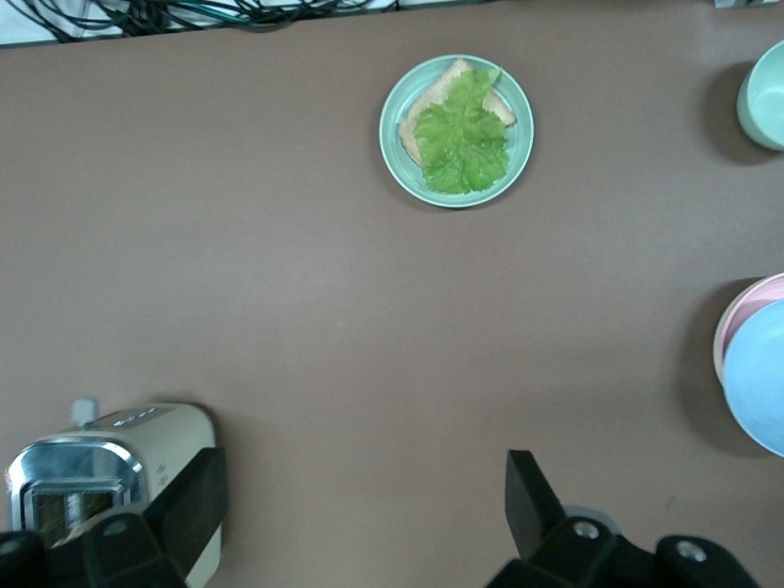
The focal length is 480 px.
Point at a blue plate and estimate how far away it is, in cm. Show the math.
Pixel: (755, 352)
Edges: (753, 314), (753, 439)
Span in the image = 439 - 314 = 125 px
Real span ≈ 15.4 cm
Distance = focal length × real span / span in the image = 480 × 15.4 / 125 = 59.1 cm
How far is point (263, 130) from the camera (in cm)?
64.7
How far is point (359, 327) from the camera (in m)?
0.640
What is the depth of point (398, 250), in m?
0.637
